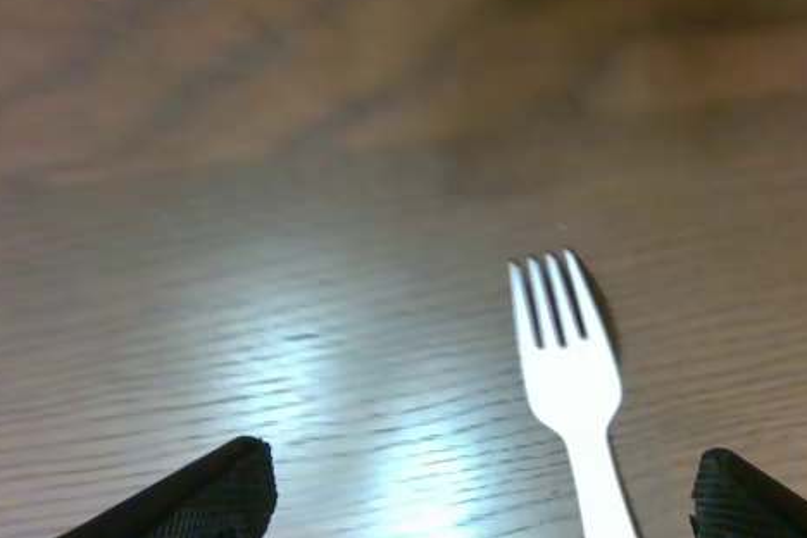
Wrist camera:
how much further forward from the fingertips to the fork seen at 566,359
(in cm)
Roughly 6.3 cm
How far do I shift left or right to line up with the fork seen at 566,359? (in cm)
2.4 cm right
